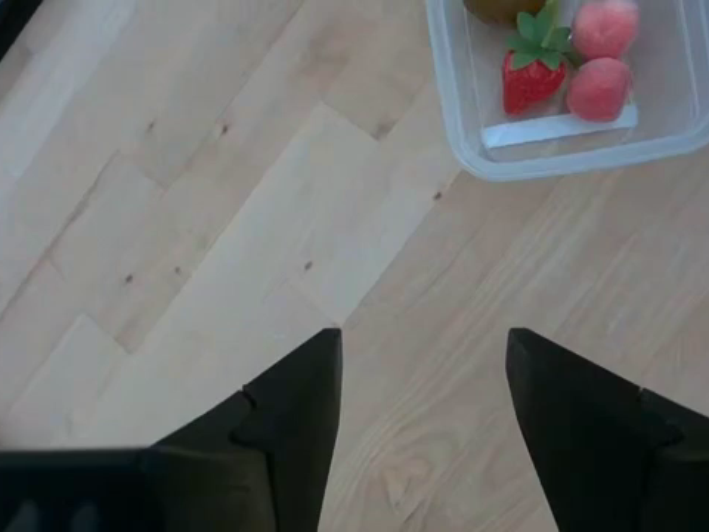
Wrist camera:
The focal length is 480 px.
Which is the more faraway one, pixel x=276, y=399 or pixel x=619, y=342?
pixel x=619, y=342

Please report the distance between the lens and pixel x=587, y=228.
Maybe 24.7 cm.

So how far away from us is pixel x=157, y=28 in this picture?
About 31.5 cm from the camera.

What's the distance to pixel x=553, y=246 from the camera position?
Close to 25.1 cm.

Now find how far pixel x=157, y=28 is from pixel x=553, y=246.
Approximately 28.1 cm.

